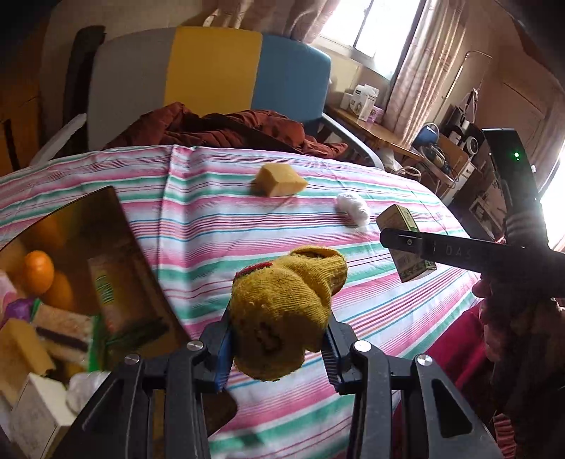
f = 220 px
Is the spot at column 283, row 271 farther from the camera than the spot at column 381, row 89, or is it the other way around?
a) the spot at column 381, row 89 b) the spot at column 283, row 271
a

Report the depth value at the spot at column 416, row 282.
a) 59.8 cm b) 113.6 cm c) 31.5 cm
c

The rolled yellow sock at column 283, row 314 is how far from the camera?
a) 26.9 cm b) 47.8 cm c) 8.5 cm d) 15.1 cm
c

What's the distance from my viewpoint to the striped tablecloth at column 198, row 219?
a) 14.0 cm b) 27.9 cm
b

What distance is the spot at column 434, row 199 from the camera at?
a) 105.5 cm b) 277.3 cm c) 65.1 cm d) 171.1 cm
c

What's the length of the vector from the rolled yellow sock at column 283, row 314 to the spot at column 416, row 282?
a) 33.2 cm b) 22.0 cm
a

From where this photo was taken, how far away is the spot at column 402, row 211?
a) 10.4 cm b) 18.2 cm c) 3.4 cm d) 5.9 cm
b

